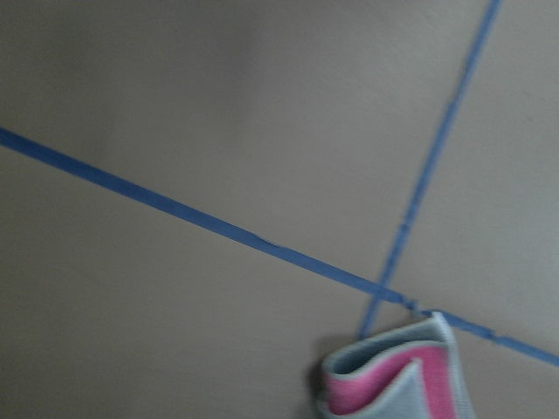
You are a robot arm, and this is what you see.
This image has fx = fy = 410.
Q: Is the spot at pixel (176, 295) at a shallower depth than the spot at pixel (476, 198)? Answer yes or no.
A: Yes.
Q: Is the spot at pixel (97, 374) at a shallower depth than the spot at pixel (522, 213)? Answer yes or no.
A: Yes.
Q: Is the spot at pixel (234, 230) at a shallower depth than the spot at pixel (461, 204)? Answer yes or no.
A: Yes.
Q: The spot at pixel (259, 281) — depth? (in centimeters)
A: About 30.6cm.
